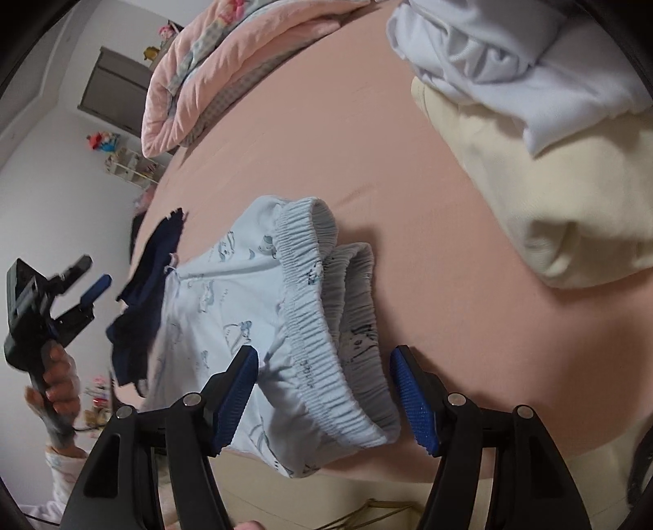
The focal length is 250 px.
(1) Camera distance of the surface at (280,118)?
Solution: 13.0 inches
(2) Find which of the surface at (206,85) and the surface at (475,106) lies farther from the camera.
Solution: the surface at (206,85)
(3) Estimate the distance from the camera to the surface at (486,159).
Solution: 2.6 inches
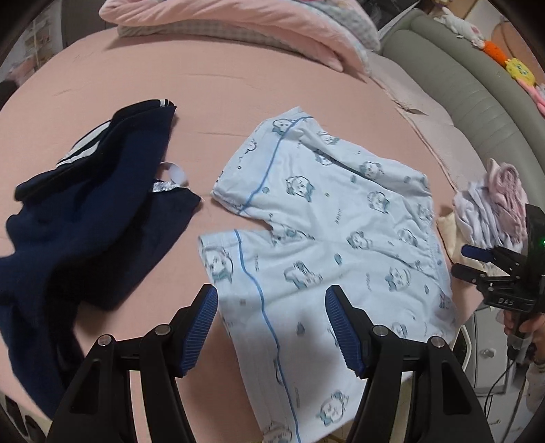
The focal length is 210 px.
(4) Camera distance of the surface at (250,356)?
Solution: 5.9 inches
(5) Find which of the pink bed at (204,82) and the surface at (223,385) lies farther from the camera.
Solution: the pink bed at (204,82)
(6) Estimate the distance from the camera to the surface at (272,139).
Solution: 11.2 inches
